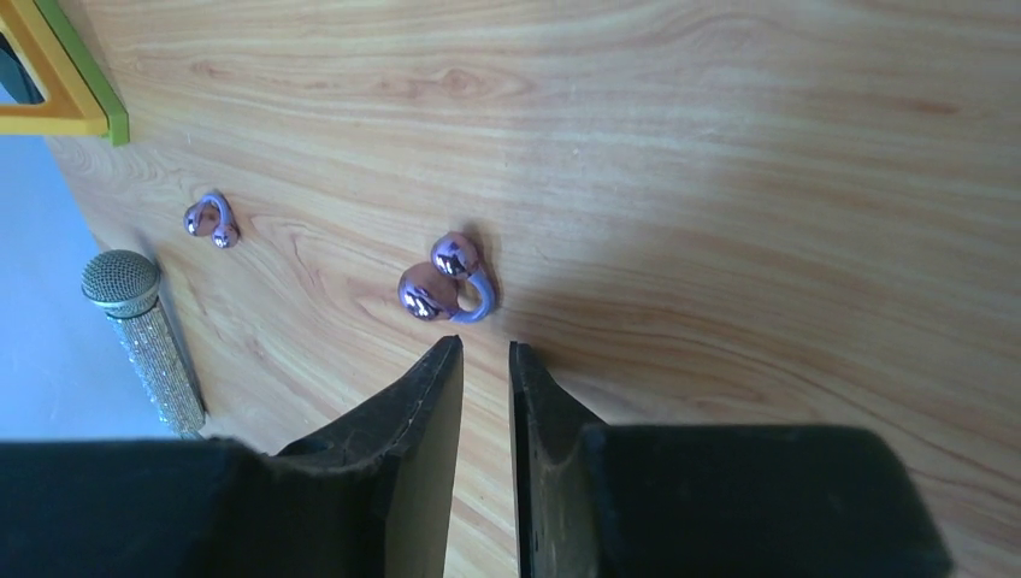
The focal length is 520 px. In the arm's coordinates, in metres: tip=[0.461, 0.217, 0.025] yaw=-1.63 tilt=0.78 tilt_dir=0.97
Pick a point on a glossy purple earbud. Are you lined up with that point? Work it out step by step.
Glossy purple earbud: at (207, 216)
Spot straight below the gripper: (502, 336)
Error right in the picture ≈ -0.192 m
Error up in the picture ≈ -0.006 m, ignoring height (the point only appears above the landing spot because of the viewpoint)
Picture right, in the arm's axes = (cos(yaw), sin(yaw)) = (cos(-1.63), sin(-1.63)) = (-0.059, -0.998)
Picture up, in the arm's axes = (-sin(yaw), cos(yaw)) = (0.998, -0.059)
Move = error right · picture right + error up · picture up = -0.192 · (-0.059, -0.998) + (-0.006) · (0.998, -0.059) = (0.005, 0.192) m
Target = tip + move = (0.461, 0.217) + (0.005, 0.192) = (0.466, 0.409) m
Distance to move = √(0.005² + 0.192²) = 0.192 m
Lined up (within 0.02 m)? 0.192 ≥ 0.02, so no
